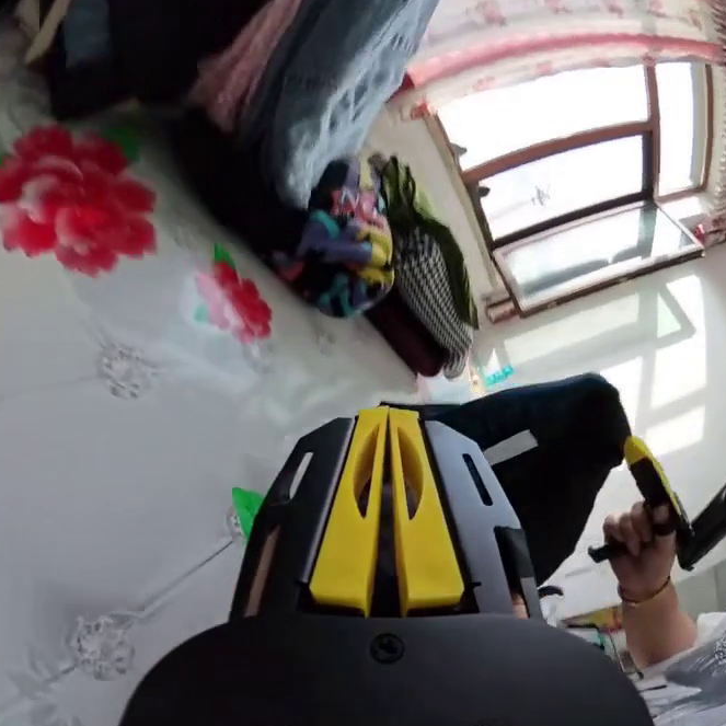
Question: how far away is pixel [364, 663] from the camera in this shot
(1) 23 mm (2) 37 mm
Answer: (2)

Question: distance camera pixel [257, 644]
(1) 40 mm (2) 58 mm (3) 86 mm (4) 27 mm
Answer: (1)

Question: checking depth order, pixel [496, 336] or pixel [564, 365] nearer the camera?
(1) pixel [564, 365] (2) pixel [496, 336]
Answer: (1)

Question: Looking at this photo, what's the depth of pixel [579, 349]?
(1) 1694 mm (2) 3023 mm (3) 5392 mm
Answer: (1)

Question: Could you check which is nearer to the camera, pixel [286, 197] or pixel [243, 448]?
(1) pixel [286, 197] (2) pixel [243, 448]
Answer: (2)

